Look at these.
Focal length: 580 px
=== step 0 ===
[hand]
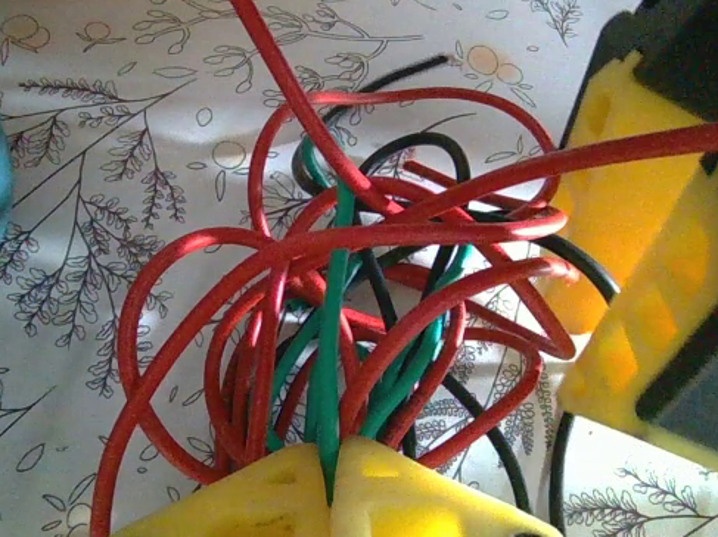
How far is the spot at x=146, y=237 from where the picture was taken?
~0.137 m
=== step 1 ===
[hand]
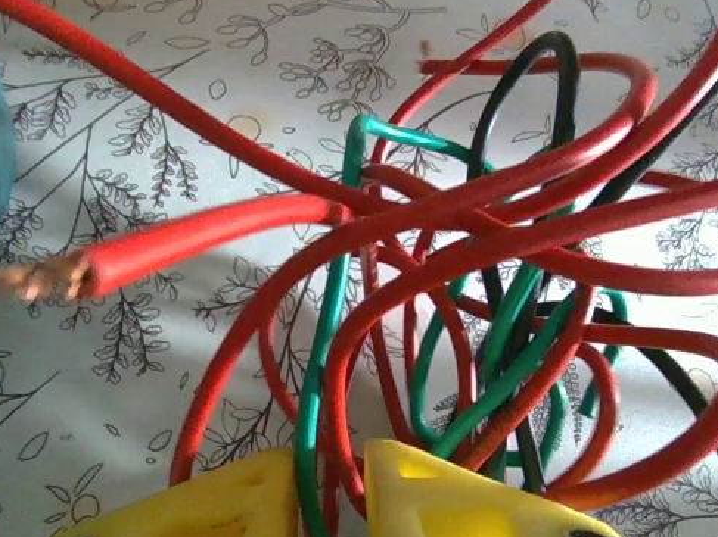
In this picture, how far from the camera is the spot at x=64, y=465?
~0.106 m
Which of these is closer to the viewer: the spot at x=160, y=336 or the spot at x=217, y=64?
The spot at x=160, y=336
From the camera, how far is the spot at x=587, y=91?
~0.181 m
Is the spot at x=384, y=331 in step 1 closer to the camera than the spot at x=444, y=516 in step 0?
No
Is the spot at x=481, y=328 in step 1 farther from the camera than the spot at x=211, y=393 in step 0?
Yes
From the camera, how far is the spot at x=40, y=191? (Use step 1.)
~0.125 m
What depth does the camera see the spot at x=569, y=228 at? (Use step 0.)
~0.130 m
